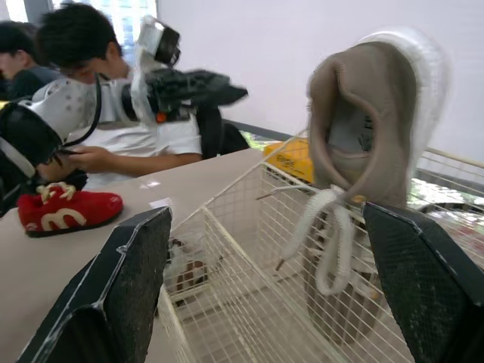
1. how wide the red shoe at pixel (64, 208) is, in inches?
roughly 3.2in
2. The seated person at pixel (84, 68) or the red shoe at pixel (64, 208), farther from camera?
the seated person
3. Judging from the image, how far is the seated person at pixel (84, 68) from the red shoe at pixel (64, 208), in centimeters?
roughly 59.1cm
